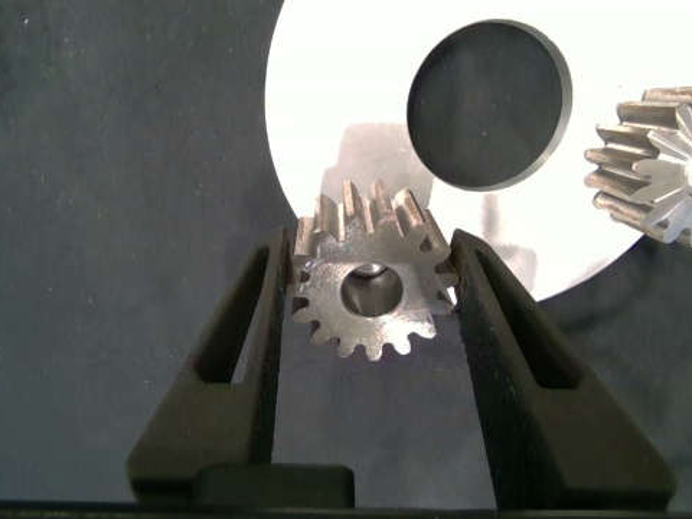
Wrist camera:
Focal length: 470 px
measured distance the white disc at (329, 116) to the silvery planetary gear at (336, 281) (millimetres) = 60
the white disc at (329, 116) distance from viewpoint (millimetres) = 145
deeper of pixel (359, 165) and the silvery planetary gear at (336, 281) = pixel (359, 165)
